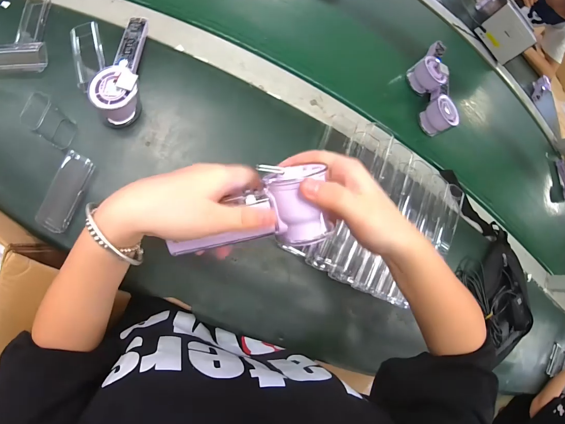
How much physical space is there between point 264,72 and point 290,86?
0.041m

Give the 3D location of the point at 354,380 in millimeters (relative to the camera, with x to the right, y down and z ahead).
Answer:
(123, 266, 445)

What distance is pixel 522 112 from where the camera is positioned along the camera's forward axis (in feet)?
2.235

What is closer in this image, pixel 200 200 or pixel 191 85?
pixel 200 200

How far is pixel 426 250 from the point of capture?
268 mm

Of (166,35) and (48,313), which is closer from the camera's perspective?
(48,313)

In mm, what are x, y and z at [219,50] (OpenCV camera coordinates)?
(-83, -228, 399)

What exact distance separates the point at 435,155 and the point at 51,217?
611 mm

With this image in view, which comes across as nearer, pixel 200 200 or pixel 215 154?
pixel 200 200

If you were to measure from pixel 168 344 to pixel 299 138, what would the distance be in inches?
12.09

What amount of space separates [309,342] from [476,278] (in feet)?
1.136

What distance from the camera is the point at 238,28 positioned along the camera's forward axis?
42.8cm

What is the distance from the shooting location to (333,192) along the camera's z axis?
0.231m

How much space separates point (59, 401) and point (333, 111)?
1.547 ft

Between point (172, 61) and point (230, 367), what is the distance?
37.3cm

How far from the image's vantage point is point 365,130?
0.434 m

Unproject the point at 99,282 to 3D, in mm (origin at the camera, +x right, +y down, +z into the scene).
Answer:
(-151, 62, 230)

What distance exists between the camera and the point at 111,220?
206mm

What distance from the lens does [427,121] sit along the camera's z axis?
500 mm

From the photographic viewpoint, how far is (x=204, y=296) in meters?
0.374

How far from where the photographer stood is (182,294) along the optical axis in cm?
36.7
